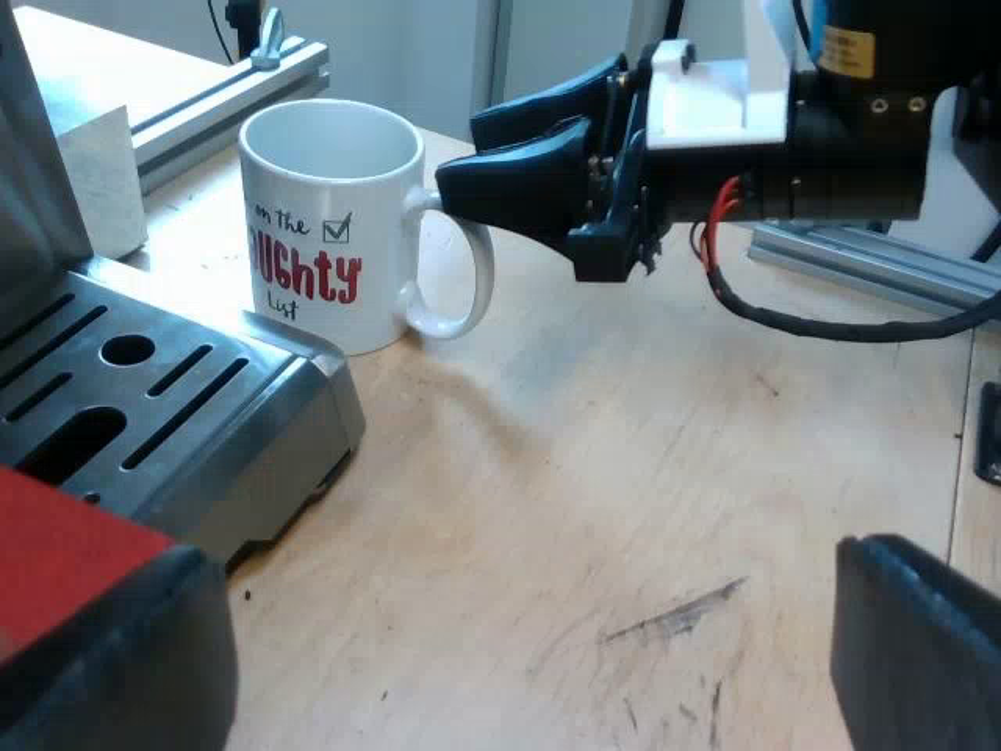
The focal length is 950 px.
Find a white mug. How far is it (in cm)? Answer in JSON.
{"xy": [333, 219], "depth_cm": 40.4}
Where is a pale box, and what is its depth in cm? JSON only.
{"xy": [97, 176], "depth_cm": 45.4}
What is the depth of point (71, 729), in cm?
8.3
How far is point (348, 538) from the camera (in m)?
0.370
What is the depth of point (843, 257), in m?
0.552
